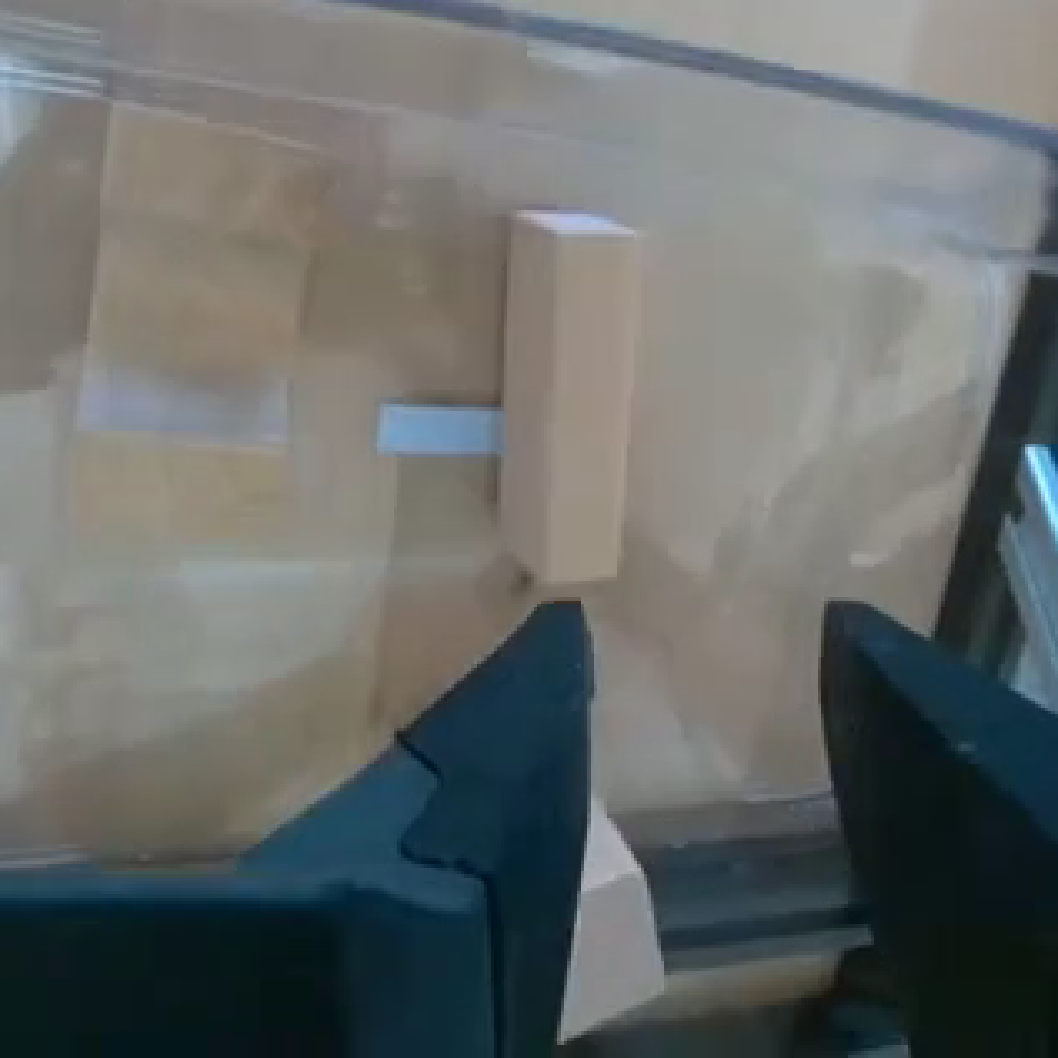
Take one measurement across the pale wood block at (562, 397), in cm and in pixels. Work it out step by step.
Physical size ≈ 2.4 cm
Endpoints: (504, 394), (627, 401)
Size in pixels = √((627 - 504)² + (401 - 394)²) = 123 px
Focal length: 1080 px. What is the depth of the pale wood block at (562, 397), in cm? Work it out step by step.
Distance from the camera = focal length · physical size / size in pixels = 1080 · 2.4 / 123 = 21.1 cm
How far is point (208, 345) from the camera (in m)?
0.187
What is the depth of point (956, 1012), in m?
0.071
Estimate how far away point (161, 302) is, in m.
0.182
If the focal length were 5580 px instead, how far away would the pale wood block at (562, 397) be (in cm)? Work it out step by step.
Distance from the camera = focal length · physical size / size in pixels = 5580 · 2.4 / 123 = 108.9 cm
